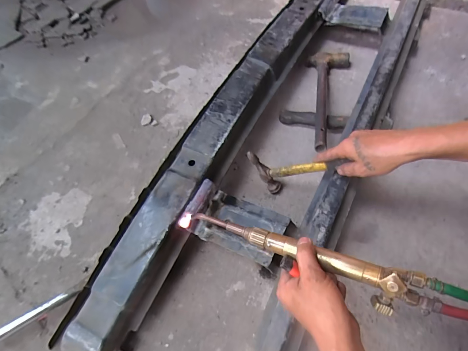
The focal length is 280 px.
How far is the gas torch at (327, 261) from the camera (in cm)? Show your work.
Edges: (191, 220), (423, 287)
Actual size ≈ 31.7 cm
Size in the image = √((423 - 191)² + (287 - 220)²) = 241 px
Depth = focal length × actual size / size in the image = 280 × 31.7 / 241 = 36.8 cm
